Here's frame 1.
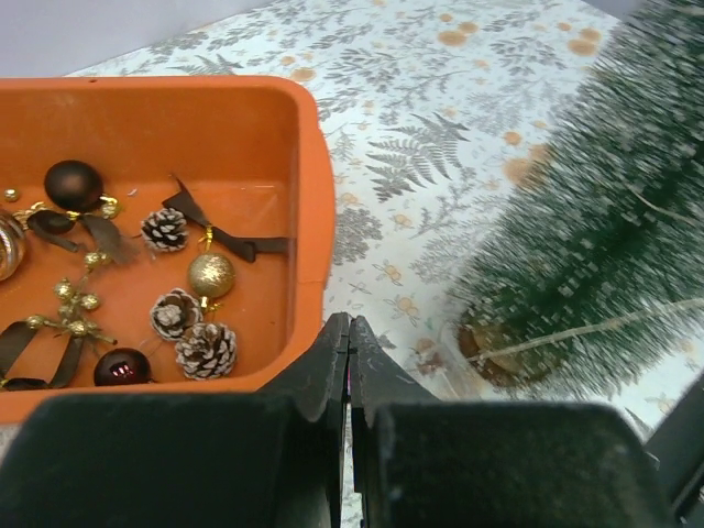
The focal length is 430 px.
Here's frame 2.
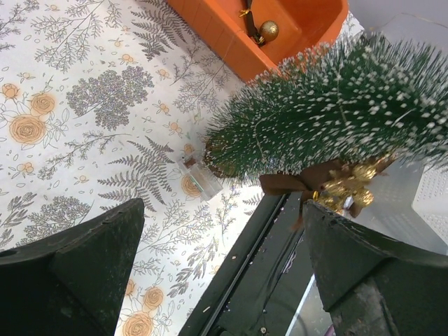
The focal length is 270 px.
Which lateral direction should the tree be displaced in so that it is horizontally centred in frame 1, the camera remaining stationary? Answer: left
